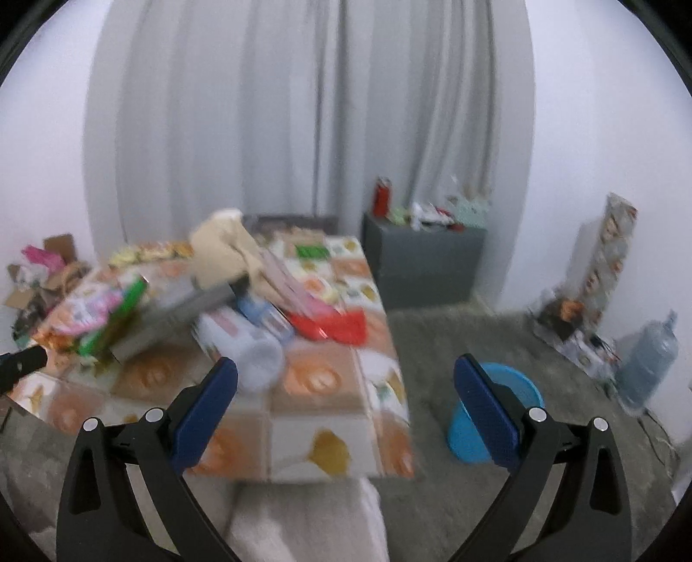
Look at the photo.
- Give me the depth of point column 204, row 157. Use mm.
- 1028 mm
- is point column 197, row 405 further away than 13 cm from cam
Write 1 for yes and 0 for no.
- 0
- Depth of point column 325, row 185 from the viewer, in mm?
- 1113 mm
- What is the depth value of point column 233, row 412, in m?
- 0.223 m
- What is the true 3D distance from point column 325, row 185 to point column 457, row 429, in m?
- 1.044 m
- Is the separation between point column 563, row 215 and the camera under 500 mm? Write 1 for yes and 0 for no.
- 0
